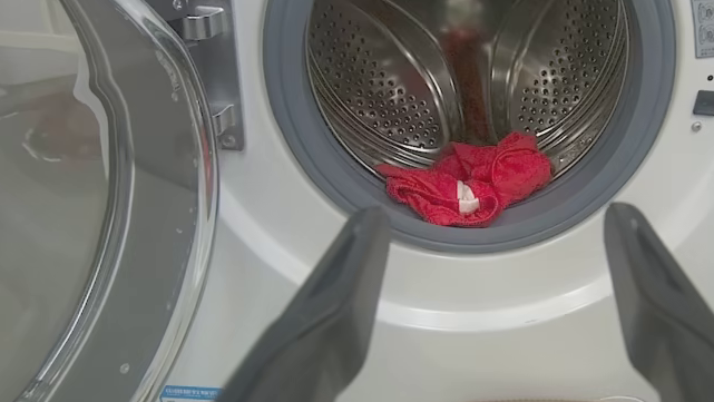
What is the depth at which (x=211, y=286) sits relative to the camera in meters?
0.534

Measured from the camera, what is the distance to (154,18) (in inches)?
10.60

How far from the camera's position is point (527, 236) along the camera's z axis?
491 millimetres

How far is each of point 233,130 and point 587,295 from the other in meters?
0.356

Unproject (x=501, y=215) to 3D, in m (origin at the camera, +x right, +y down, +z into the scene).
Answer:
(0.141, 0.016, 0.520)

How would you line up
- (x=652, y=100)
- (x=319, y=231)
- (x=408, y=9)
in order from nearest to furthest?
(x=652, y=100), (x=319, y=231), (x=408, y=9)

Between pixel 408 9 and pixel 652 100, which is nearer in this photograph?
pixel 652 100

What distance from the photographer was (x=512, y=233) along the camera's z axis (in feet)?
1.619

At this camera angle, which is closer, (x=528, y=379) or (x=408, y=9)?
(x=528, y=379)

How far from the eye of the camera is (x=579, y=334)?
51.6 centimetres

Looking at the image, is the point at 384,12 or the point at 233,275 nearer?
the point at 233,275

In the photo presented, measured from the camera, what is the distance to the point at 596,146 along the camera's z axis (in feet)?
1.549

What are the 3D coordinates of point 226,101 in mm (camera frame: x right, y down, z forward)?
(-100, -79, 467)

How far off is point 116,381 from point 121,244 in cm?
7.7

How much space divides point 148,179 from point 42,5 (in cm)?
10.1

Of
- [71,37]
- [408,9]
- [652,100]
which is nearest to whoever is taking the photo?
[71,37]

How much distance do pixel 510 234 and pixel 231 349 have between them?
29.0cm

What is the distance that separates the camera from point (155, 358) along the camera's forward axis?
1.078 ft

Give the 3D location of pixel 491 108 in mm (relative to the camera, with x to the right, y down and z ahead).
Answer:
(201, -138, 794)

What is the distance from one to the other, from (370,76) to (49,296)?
54.8cm

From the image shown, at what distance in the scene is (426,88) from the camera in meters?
0.800

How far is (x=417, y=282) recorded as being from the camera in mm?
533

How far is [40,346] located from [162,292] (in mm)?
76
